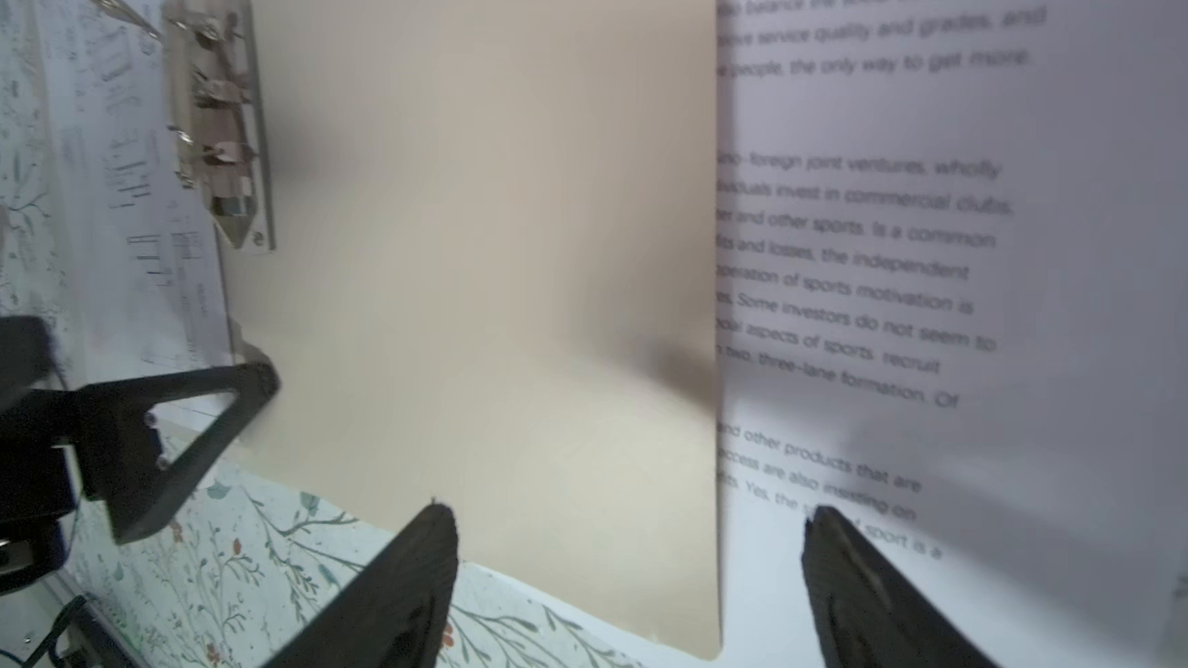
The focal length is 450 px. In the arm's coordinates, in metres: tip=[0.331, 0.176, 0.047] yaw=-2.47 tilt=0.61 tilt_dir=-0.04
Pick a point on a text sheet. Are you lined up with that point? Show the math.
Text sheet: at (900, 231)
Spot straight below the gripper: (683, 463)
Gap right in the image ≈ 0.048 m
Gap up in the image ≈ 0.059 m
Image right, in the arm's axes = (cos(yaw), sin(yaw)) = (cos(-2.47), sin(-2.47)) = (-0.783, -0.622)
Image up, in the arm's axes = (-sin(yaw), cos(yaw)) = (0.622, -0.783)
Move = gap right × image right + gap up × image up = 0.048 × (-0.783, -0.622) + 0.059 × (0.622, -0.783) = (-0.001, -0.076) m
Target = tip + move = (0.331, 0.176) + (-0.001, -0.076) = (0.330, 0.100) m
Length of the move = √((-0.001)² + (-0.076)²) = 0.076 m
Lined up (within 0.02 m)? 0.076 ≥ 0.02, so no
